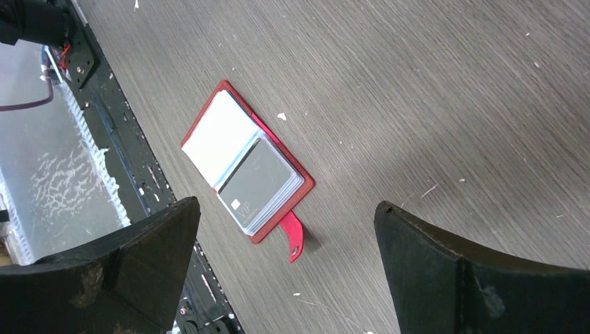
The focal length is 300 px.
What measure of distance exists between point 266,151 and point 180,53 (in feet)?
0.588

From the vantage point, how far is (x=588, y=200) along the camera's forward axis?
19.6 cm

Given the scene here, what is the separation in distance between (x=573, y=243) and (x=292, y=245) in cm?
21.3

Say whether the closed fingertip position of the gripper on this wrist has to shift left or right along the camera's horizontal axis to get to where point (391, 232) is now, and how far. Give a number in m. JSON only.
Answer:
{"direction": "right", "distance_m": 0.045}

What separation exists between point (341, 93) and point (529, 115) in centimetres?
14.0

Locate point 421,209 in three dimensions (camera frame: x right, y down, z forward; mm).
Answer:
(107, 32, 247)

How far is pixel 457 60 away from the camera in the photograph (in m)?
0.226

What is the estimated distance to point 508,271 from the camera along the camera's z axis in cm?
6.2

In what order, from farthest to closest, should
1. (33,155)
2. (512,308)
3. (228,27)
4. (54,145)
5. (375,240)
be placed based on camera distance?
(33,155), (54,145), (228,27), (375,240), (512,308)

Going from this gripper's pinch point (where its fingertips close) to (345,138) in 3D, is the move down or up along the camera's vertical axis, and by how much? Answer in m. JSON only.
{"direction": "up", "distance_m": 0.047}

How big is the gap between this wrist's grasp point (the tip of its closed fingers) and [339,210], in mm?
143

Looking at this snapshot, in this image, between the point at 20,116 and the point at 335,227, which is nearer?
the point at 335,227

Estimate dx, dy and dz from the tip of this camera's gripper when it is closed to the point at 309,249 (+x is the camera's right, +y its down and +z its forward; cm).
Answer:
(2.2, 6.1, 15.2)

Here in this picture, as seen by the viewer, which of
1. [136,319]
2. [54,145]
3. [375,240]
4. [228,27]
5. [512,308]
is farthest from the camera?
[54,145]

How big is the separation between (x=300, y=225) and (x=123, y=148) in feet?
1.008

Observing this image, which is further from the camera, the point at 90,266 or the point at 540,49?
the point at 540,49

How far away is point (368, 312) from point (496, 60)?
23.2cm

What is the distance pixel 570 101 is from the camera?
196mm

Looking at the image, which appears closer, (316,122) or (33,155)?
(316,122)

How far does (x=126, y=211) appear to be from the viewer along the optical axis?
1.468ft

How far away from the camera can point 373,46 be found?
0.837 feet

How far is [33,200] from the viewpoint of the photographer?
23.88 inches

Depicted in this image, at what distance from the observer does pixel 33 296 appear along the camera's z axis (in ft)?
0.180

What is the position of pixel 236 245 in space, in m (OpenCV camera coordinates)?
(-0.064, 0.087, 0.350)

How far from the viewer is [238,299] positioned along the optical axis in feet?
1.166

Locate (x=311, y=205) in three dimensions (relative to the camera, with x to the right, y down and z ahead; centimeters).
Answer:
(2.0, 3.4, 29.7)

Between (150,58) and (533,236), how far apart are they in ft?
1.473
